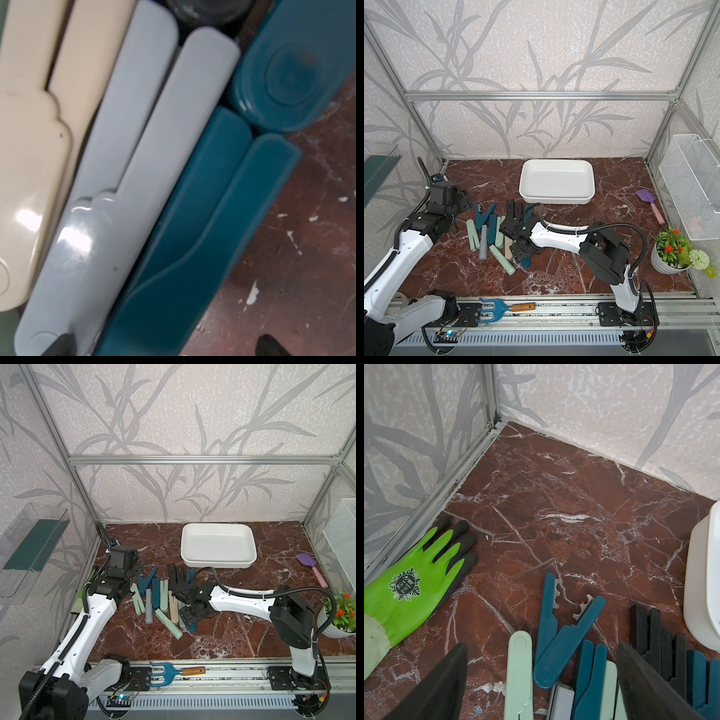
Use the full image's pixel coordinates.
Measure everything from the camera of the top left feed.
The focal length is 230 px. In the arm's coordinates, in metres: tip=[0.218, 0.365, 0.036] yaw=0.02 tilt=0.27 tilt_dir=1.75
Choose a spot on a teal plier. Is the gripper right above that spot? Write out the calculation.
Teal plier: at (173, 253)
Where the gripper would land: (164, 344)
Gap right in the picture ≈ 0.004 m
Gap up in the picture ≈ 0.036 m
Picture right, in the arm's axes = (cos(yaw), sin(yaw)) = (cos(0.02), sin(0.02)) = (1.000, 0.020)
Picture up, in the arm's axes = (-sin(yaw), cos(yaw)) = (-0.020, 1.000)
Move = gap right · picture right + gap up · picture up = 0.004 · (1.000, 0.020) + 0.036 · (-0.020, 1.000) = (0.003, 0.036) m
New position = tip + move = (0.218, 0.365) + (0.003, 0.036) = (0.221, 0.401) m
Length of the move = √(0.003² + 0.036²) = 0.036 m
Lined up (within 0.02 m)? 0.036 ≥ 0.02, so no
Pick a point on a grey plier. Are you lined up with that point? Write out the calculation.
Grey plier: at (97, 217)
Where the gripper would land: (164, 344)
Gap right in the picture ≈ -0.025 m
Gap up in the picture ≈ 0.049 m
Picture right, in the arm's axes = (cos(yaw), sin(yaw)) = (cos(0.02), sin(0.02)) = (1.000, 0.020)
Picture up, in the arm's axes = (-sin(yaw), cos(yaw)) = (-0.020, 1.000)
Move = gap right · picture right + gap up · picture up = -0.025 · (1.000, 0.020) + 0.049 · (-0.020, 1.000) = (-0.026, 0.049) m
New position = tip + move = (0.218, 0.365) + (-0.026, 0.049) = (0.192, 0.414) m
Length of the move = √((-0.026)² + 0.049²) = 0.055 m
Lined up (within 0.02 m)? 0.055 ≥ 0.02, so no
